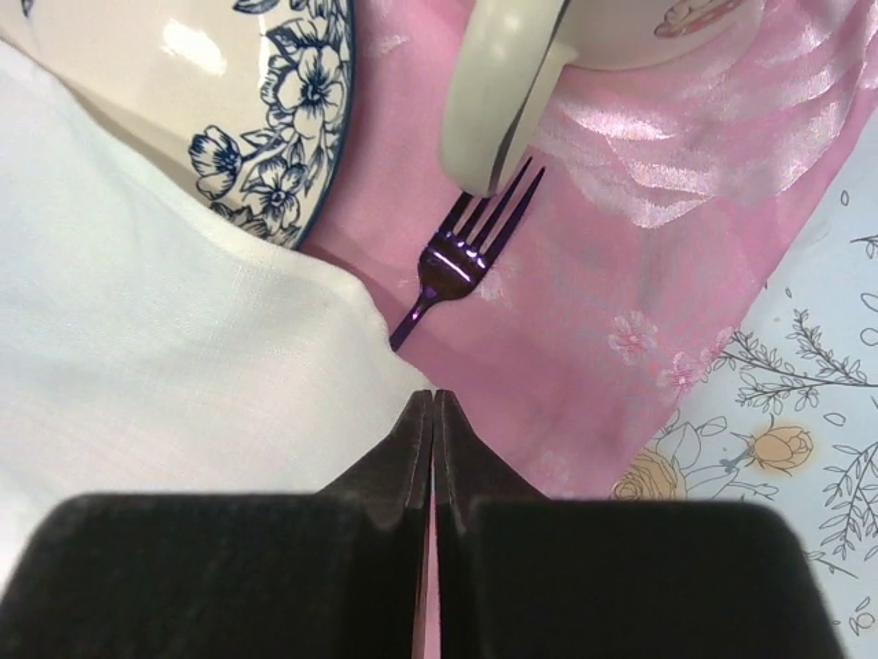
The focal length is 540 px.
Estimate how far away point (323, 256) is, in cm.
20.3
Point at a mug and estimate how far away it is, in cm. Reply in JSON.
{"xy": [519, 41], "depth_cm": 9.8}
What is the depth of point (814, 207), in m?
0.169
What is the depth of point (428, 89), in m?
0.184
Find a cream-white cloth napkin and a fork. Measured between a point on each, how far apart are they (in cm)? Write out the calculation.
Cream-white cloth napkin: at (184, 356), depth ≈ 21.1 cm
Fork: at (456, 261), depth ≈ 19.5 cm
Gap in the image plane ≈ 11.2 cm
Depth gap = 21.1 − 19.5 = 1.6 cm
Straight-line distance = √(gap in the image plane² + depth gap²) = √(11.2² + 1.6²) = 11.3 cm
